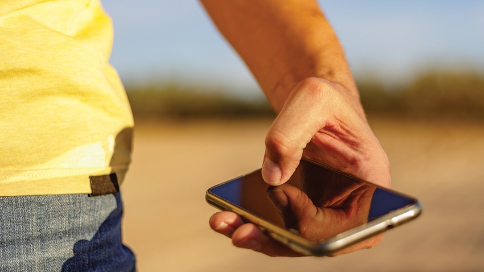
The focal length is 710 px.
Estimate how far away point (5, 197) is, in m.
0.407
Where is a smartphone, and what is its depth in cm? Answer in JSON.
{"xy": [315, 208], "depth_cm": 43.0}
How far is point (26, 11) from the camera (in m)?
0.420
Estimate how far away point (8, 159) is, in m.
0.410
